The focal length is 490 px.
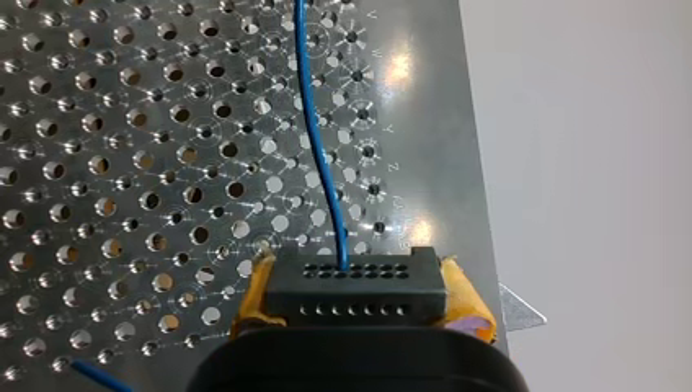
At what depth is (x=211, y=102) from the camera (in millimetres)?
242

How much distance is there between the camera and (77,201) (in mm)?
232

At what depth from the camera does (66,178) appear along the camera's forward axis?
0.757 feet

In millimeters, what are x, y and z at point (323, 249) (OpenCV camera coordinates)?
(-12, 20, 251)

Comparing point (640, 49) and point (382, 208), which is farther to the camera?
point (640, 49)

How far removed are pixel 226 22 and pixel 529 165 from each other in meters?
0.185

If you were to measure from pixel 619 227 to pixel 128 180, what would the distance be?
0.277 m

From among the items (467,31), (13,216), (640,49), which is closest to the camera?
(13,216)

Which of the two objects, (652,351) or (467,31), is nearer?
(467,31)

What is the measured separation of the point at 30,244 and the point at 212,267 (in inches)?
3.25

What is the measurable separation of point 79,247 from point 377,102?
16.2 centimetres

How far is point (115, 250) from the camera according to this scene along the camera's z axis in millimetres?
234

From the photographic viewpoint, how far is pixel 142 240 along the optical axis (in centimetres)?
23.6

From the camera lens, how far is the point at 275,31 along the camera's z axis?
0.815ft

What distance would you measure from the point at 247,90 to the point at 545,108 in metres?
0.172

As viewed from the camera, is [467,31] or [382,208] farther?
[467,31]

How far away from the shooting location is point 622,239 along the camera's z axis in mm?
299

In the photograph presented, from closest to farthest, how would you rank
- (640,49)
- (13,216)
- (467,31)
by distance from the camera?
(13,216) → (467,31) → (640,49)

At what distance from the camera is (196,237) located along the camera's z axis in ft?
0.790

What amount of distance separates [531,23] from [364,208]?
0.487ft

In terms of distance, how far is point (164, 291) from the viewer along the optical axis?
9.36 inches

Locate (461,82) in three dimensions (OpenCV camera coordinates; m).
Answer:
(0.061, -0.069, 0.266)

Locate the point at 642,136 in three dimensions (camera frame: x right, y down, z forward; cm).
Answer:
(17.9, -4.5, 30.1)
